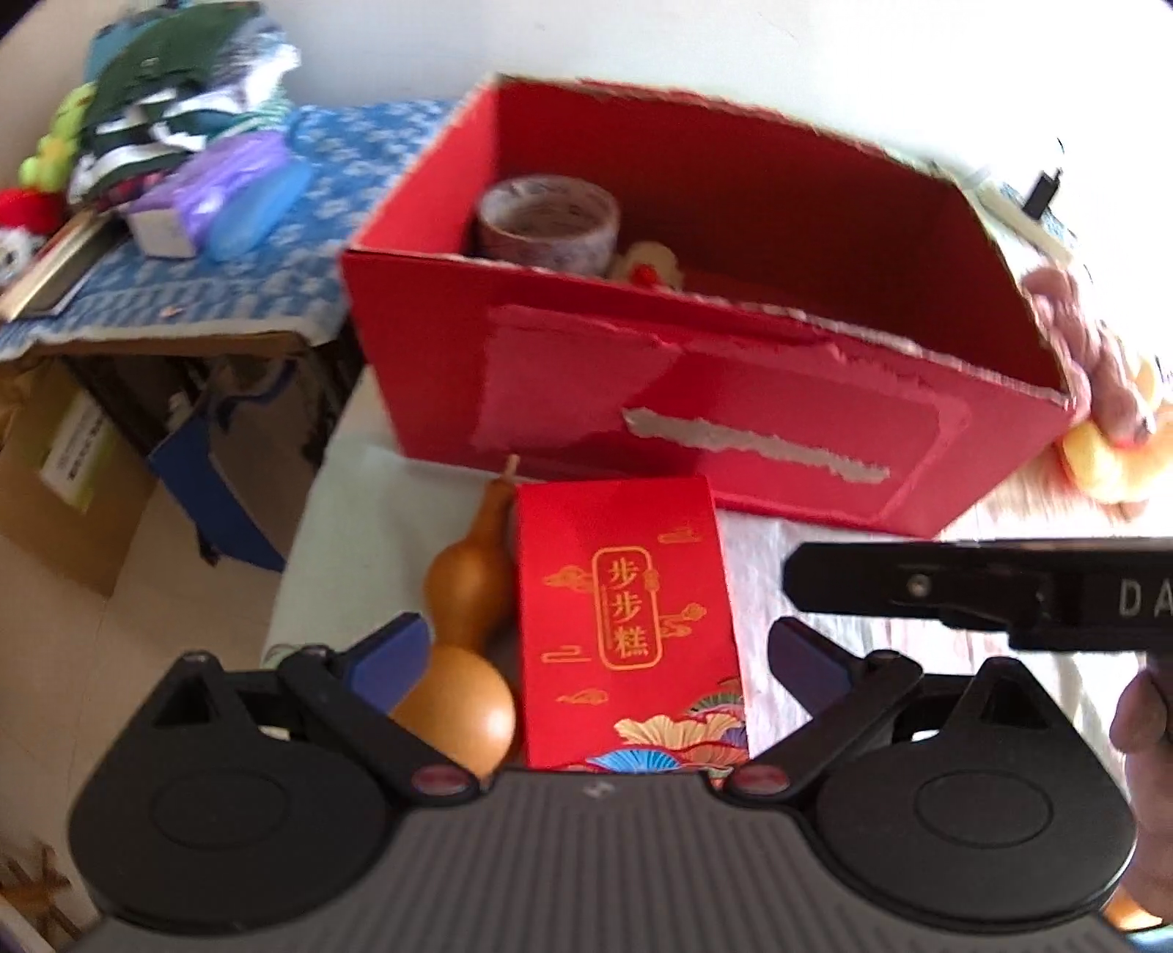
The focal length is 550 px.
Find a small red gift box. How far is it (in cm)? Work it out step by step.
Location: (629, 653)
Opposite edges: (521, 634), (732, 626)
Apparent size = sqrt((732 - 521)^2 + (634 - 626)^2) = 211 px
True size: about 7.6 cm
Distance from the camera = focal length * true size / apparent size = 550 * 7.6 / 211 = 19.8 cm
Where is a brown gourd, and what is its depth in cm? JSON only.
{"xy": [470, 583], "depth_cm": 19.8}
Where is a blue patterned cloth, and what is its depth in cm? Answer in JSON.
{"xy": [287, 286], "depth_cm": 33.7}
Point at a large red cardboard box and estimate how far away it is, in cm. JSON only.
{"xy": [852, 362], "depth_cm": 16.3}
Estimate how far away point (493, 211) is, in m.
0.296
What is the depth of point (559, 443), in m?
0.231
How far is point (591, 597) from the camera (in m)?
0.192
